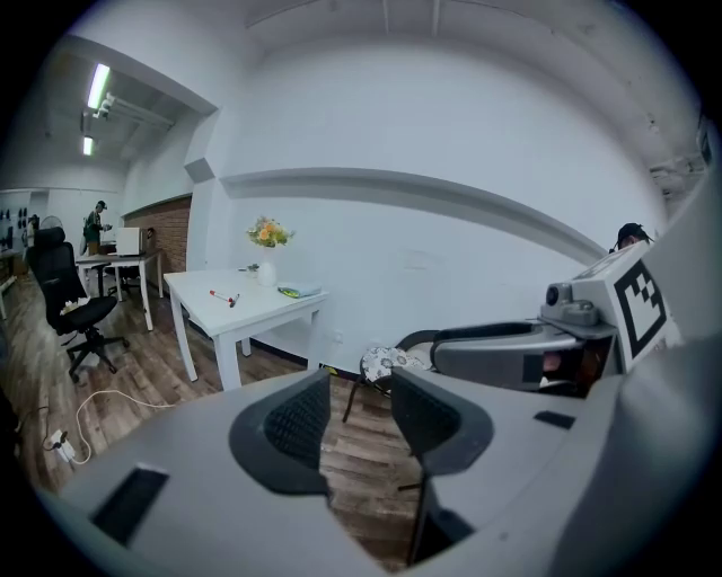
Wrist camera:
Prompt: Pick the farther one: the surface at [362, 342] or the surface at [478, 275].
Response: I'd go with the surface at [362, 342].

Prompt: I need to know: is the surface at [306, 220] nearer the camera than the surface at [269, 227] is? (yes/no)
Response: no

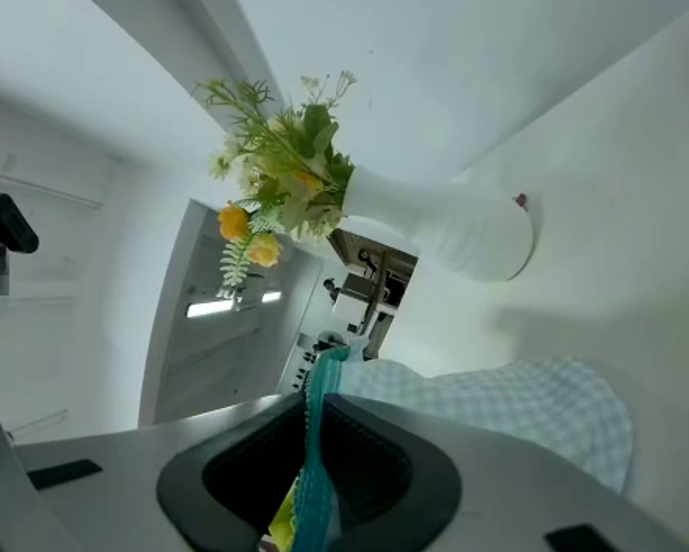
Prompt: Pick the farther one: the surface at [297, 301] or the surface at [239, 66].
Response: I'd go with the surface at [297, 301].

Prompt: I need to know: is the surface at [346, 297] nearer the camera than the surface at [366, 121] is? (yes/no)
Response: no

